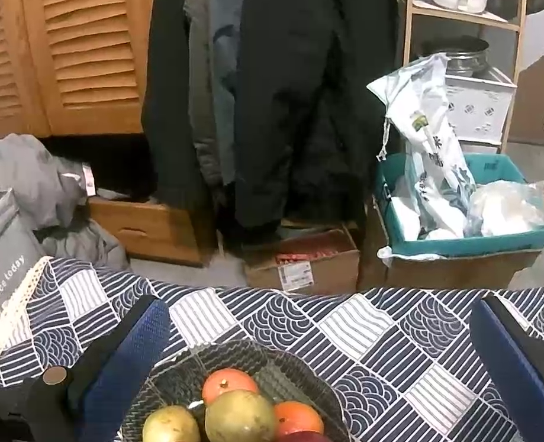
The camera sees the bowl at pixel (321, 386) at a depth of 358 millimetres.
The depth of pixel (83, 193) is 922 millimetres.
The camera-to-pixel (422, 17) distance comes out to 845 millimetres.
